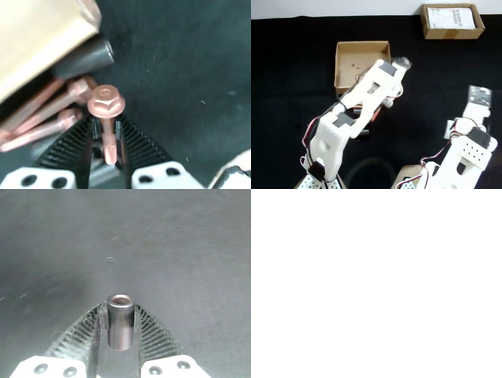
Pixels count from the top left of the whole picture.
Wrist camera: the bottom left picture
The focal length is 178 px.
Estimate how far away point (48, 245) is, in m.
0.21
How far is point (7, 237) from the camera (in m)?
0.20
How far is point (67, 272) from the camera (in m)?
0.21
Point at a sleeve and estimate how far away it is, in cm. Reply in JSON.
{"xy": [120, 324], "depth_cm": 12.6}
